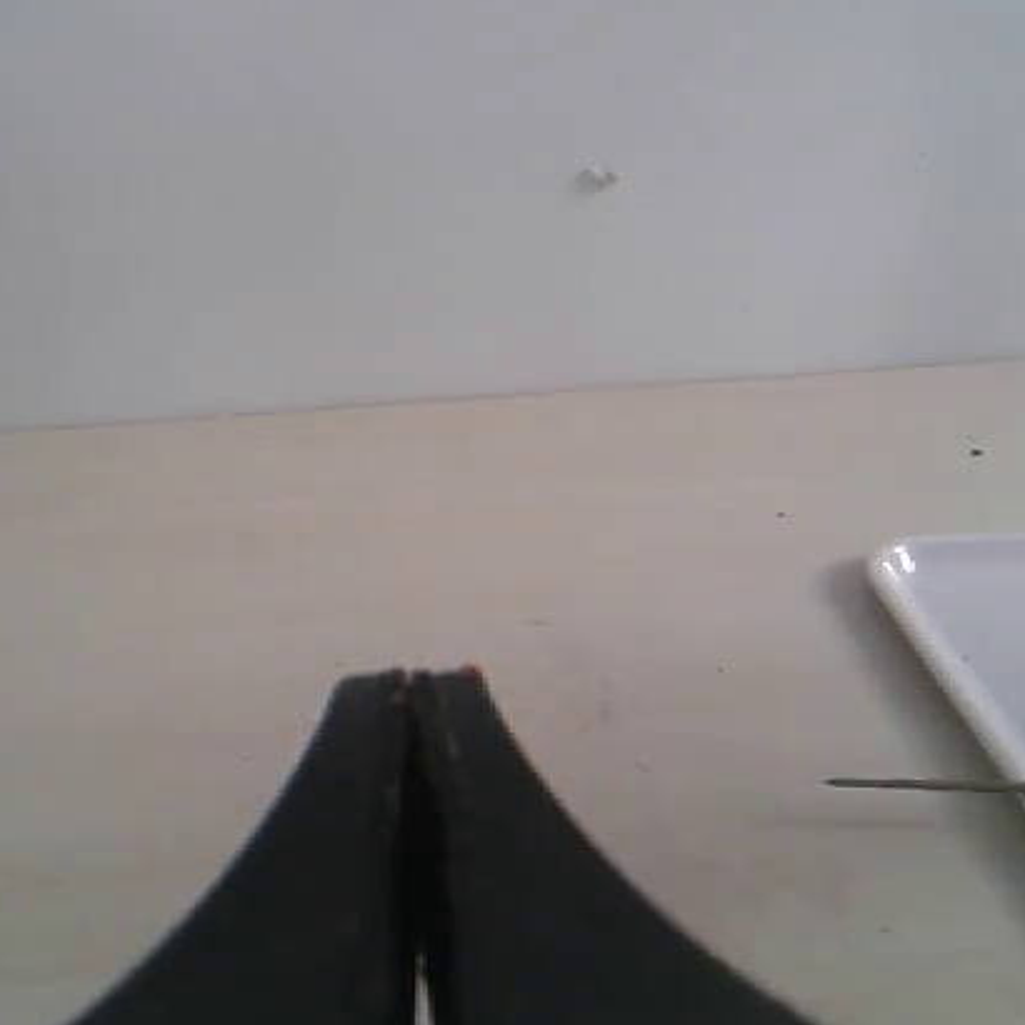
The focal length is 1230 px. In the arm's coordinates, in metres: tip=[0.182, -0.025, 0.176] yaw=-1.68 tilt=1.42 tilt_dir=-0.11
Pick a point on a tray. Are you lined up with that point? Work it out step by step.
Tray: pixel (996, 646)
Spot straight below the gripper: below the picture
Gap right in the picture ~ 0.231 m
Gap up in the picture ~ 0.288 m
Picture right, in the arm's axes = (cos(yaw), sin(yaw)) = (cos(-1.68), sin(-1.68)) = (-0.109, -0.994)
Picture up, in the arm's axes = (-sin(yaw), cos(yaw)) = (0.994, -0.109)
Move = gap right * picture right + gap up * picture up = 0.231 * (-0.109, -0.994) + 0.288 * (0.994, -0.109) = (0.261, -0.261) m
Goal = tip + move = (0.182, -0.025) + (0.261, -0.261) = (0.443, -0.286) m
Length of the move = sqrt(0.261**2 + (-0.261)**2) = 0.369 m
Lined up (within 0.02 m)? 0.369 >= 0.02, so no
